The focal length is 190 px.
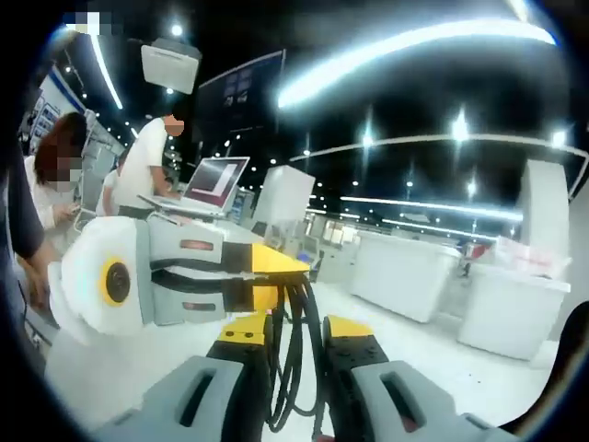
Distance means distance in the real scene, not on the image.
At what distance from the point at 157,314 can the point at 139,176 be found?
128.5 centimetres

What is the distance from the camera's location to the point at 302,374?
0.727 ft

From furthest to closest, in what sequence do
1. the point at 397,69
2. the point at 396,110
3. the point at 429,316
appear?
the point at 396,110 > the point at 397,69 > the point at 429,316

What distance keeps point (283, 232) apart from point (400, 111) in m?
3.441

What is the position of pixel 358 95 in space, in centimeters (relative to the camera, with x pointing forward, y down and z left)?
(223.3, -176.7, -76.9)

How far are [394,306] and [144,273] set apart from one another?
2.360ft

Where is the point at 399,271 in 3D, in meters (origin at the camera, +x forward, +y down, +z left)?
(0.614, 0.175, -0.341)

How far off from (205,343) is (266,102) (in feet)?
2.410

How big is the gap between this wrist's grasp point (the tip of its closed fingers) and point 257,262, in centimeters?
5.1

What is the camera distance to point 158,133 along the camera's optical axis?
3.113 ft

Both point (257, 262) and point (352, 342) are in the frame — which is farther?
point (257, 262)

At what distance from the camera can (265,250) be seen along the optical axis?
13.6 centimetres

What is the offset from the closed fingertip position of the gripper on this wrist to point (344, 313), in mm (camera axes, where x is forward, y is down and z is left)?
(400, 219, -112)

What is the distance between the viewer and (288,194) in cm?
503.2

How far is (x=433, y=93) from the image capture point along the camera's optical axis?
5.193ft

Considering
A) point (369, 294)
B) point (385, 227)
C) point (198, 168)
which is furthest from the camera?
point (385, 227)

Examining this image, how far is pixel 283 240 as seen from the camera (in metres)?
4.404

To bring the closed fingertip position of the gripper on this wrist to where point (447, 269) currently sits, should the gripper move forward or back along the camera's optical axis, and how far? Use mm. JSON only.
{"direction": "forward", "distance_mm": 370}

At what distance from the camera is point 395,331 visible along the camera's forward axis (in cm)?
44.7

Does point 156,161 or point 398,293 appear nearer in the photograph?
point 398,293

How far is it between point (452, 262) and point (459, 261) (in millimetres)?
63

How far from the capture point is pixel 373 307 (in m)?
0.656

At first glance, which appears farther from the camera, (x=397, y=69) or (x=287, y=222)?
(x=287, y=222)

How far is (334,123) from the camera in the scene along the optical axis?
3038 mm

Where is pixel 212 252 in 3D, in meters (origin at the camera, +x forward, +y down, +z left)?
(0.125, 0.022, 0.064)

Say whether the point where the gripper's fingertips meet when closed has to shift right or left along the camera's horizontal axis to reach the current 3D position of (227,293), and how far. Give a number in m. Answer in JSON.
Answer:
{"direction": "left", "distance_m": 0.066}

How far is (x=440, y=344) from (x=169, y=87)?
373.3 cm
